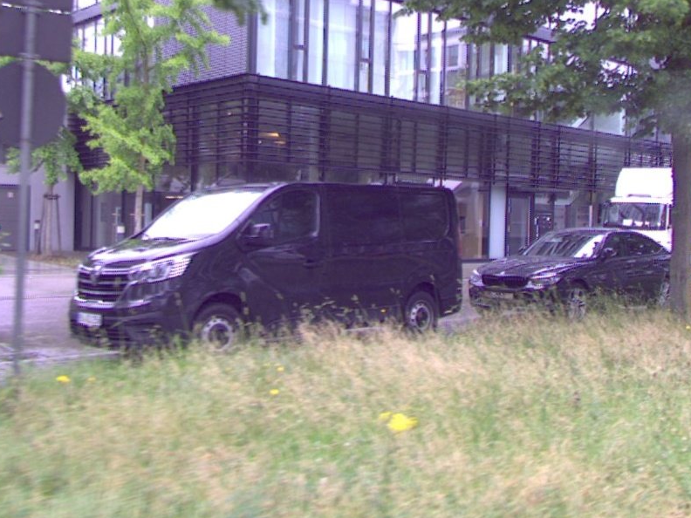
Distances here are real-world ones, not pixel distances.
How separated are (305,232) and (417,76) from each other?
23.1m

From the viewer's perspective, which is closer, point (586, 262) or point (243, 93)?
point (586, 262)

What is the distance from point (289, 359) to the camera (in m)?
6.76

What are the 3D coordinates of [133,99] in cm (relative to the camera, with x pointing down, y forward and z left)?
(-392, 2183, 542)

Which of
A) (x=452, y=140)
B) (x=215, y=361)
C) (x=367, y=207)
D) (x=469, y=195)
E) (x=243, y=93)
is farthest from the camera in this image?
(x=469, y=195)

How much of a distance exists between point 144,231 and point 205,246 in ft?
5.03

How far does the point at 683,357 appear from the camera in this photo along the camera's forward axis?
24.7 ft

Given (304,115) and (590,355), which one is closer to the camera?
(590,355)

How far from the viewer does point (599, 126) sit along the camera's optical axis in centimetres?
3713

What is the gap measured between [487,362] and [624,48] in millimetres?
3347

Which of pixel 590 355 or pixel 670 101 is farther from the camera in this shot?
pixel 670 101

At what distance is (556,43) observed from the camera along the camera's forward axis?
29.0ft

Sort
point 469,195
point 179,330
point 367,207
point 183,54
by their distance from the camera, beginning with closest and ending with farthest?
point 179,330 → point 367,207 → point 183,54 → point 469,195

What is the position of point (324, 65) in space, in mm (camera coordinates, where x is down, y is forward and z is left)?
(-5359, 24792, 610)

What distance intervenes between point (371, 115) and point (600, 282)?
14.2 metres

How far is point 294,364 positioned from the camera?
732 cm

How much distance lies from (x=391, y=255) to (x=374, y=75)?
17.2m

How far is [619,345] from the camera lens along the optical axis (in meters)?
8.10

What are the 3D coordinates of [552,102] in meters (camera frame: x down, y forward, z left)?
(-1.61, 9.27, -2.21)

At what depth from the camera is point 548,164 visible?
1450 inches

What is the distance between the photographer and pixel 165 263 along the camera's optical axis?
8.44m

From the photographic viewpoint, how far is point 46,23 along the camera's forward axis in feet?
19.5

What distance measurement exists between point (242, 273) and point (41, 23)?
3662mm
